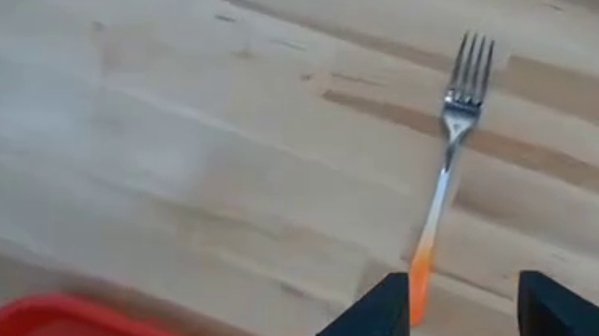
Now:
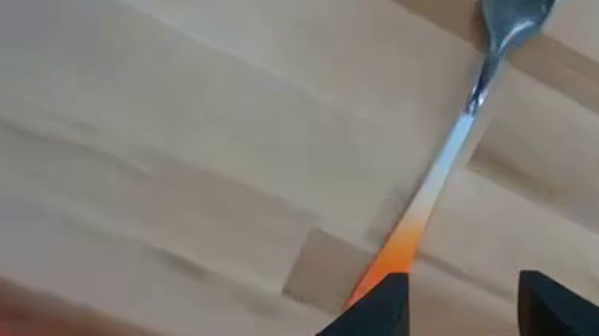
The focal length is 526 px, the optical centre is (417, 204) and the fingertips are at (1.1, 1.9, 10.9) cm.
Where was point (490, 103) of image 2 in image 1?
[457, 168]
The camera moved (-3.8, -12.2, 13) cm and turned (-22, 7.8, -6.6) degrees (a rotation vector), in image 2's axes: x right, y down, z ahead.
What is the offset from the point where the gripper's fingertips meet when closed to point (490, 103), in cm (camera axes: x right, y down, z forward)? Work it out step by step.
Same point in image 1: (457, 168)
Lens distortion: small
Corrected for the turn = (457, 168) rotated by (22, -7.8, 6.6) degrees = (402, -50)
Disparity in y = -50 - 103 = -153 px
Pixels from centre = -50 - 204 = -254 px
Depth = (focal length * move down - pixels from centre * move ahead) / disparity = (526 * (-12.2) - (-254) * 13) / (-153) = (-6417.2 - (-3302)) / (-153) = -3115.2 / (-153) = 20.4 cm
Right of the camera = (x - centre x) * depth / focal length = (490 - 417) * 20.4 / 526 = 2.8 cm
Down from the camera = (y - centre y) * depth / focal length = (103 - 204) * 20.4 / 526 = -3.9 cm
Offset = (right, down, depth) - fingertips = (2.8, -3.9, 20.4) - (1.1, 1.9, 10.9) = (1.7, -5.8, 9.5) cm
Between the fingers? no
